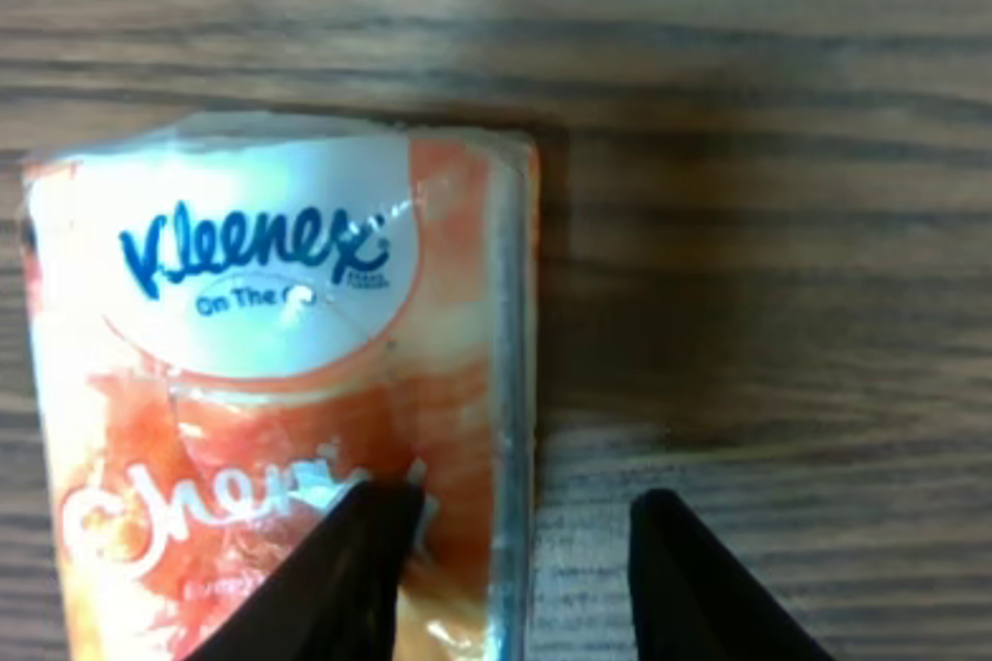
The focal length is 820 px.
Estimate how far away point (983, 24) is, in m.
0.096
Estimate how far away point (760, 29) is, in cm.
9.8
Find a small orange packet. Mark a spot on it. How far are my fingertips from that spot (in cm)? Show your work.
Where the fingertips would meet: pixel (520, 528), depth ≈ 9.5 cm
Small orange packet: pixel (279, 259), depth ≈ 8.5 cm
Forward = object depth - fingertip depth = 8.5 - 9.5 = -1.0 cm
Right of the fingertips ≈ -2.5 cm
Down from the fingertips ≈ -3.1 cm
Straight-line distance = sqrt(forward^2 + right^2 + down^2) = sqrt((-1.0)^2 + (-2.5)^2 + (-3.1)^2) = 4.1 cm
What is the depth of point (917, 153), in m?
0.100
